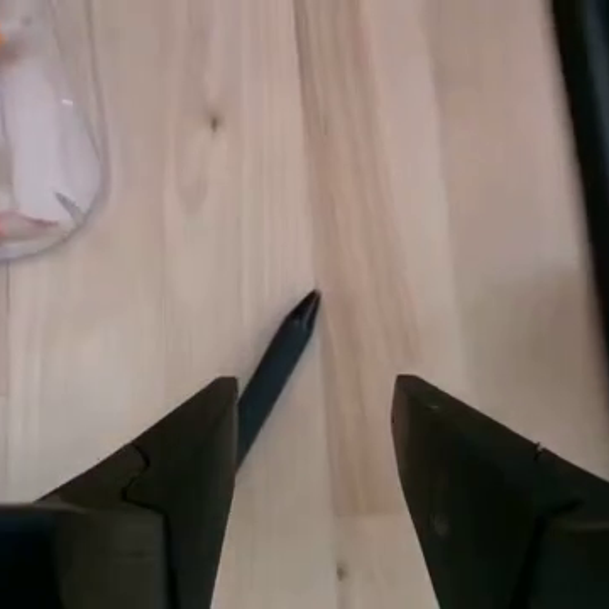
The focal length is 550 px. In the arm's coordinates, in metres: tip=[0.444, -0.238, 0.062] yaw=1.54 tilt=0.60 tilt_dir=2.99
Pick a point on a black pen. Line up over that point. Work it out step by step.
Black pen: at (290, 340)
Spot straight below the gripper: (283, 420)
Gap right in the picture ≈ 0.001 m
Gap up in the picture ≈ 0.024 m
Picture right, in the arm's axes = (cos(yaw), sin(yaw)) = (cos(1.54), sin(1.54)) = (0.031, 1.000)
Picture up, in the arm's axes = (-sin(yaw), cos(yaw)) = (-1.000, 0.031)
Move = gap right · picture right + gap up · picture up = 0.001 · (0.031, 1.000) + 0.024 · (-1.000, 0.031) = (-0.024, 0.002) m
New position = tip + move = (0.444, -0.238) + (-0.024, 0.002) = (0.420, -0.236) m
Length of the move = √((-0.024)² + 0.002²) = 0.024 m
Lined up before the move (within 0.02 m)? 0.024 ≥ 0.02, so no
